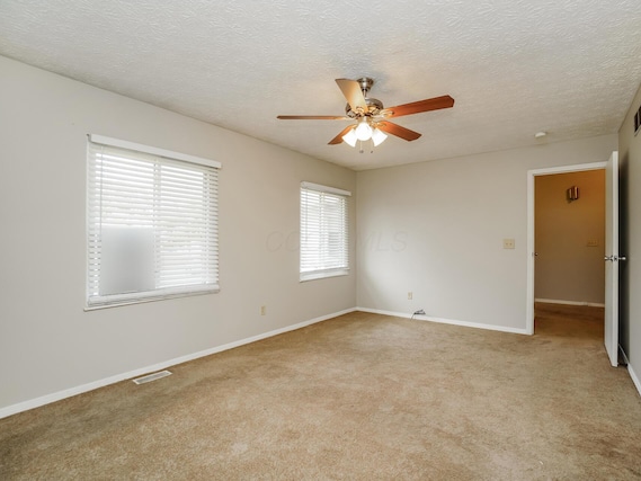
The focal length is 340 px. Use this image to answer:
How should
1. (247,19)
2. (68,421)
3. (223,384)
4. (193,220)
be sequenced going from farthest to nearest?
(193,220), (223,384), (68,421), (247,19)

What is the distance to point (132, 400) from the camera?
263 cm

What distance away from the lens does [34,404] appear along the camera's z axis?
254 cm

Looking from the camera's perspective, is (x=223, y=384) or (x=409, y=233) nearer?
(x=223, y=384)

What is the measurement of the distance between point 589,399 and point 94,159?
14.2 ft

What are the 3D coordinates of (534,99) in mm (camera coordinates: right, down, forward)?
(1900, -1246, 2937)

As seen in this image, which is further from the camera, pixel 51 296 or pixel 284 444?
pixel 51 296

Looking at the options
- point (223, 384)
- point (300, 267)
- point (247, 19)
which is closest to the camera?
point (247, 19)

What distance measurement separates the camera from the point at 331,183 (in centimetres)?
540

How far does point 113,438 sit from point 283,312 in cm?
256

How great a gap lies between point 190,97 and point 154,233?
1.28m

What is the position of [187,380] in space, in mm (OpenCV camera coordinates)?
(-1135, 1201, 2985)

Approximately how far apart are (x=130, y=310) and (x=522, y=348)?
403 cm

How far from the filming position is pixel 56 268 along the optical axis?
2.68m

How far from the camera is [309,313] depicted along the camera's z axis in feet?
16.3

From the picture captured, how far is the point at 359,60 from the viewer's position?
2.37m

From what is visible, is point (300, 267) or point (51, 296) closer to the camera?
point (51, 296)

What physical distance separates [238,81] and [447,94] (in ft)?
5.69

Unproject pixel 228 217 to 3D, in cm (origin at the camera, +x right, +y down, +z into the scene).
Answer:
(-103, -25, 390)

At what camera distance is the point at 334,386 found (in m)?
2.81

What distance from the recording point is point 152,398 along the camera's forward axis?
105 inches

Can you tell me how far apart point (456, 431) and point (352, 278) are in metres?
3.77

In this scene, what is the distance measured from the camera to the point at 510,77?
255 cm
